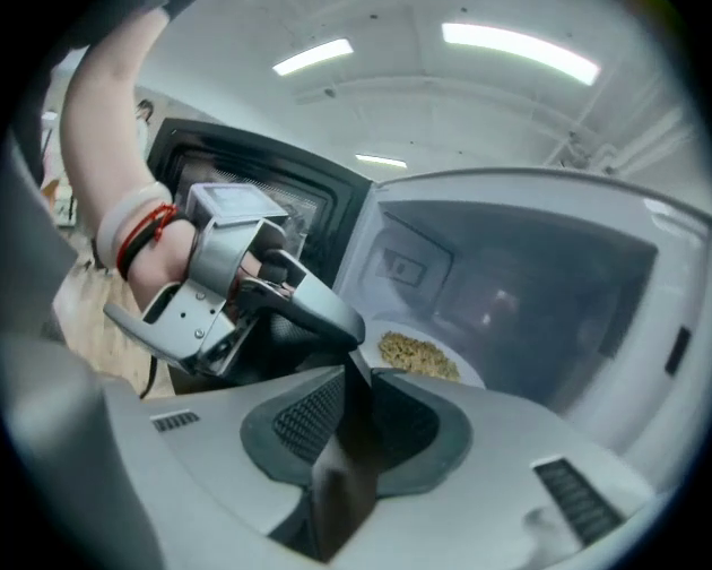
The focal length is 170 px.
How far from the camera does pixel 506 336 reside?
0.808 feet

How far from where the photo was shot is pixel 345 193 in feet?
0.733

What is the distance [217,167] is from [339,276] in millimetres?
237

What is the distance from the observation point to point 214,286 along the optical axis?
8.5 centimetres

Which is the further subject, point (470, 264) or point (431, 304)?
point (431, 304)

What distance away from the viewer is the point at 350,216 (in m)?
0.237

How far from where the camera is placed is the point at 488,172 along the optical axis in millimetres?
98

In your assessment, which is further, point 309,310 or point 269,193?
point 269,193

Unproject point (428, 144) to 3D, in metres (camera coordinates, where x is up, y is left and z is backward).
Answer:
(2.838, -1.464, -2.686)

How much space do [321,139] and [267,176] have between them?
197.63 inches

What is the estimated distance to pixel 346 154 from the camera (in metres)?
4.136

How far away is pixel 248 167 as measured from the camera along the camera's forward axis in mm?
178

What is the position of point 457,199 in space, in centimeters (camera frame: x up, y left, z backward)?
(7.3, -8.6, -12.4)

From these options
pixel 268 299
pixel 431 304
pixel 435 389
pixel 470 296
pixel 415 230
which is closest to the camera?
pixel 435 389

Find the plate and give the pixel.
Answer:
[419, 357]

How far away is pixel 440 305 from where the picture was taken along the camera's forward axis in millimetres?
388

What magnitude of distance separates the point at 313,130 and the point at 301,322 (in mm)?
5203

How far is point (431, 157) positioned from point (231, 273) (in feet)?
14.566
